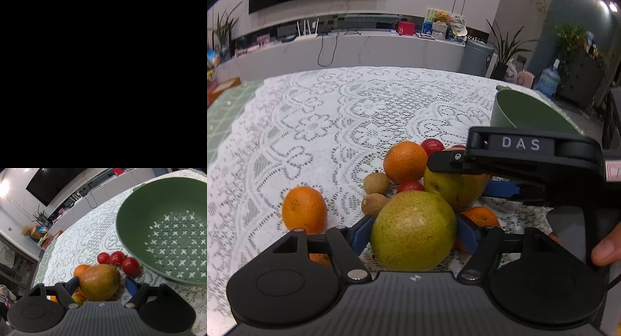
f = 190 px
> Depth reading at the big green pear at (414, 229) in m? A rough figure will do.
Close to 0.11 meters.
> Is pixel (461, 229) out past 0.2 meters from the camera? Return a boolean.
False
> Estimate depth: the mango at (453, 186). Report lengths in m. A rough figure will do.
Close to 0.17 meters.
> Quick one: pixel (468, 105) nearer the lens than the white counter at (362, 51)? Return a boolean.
True
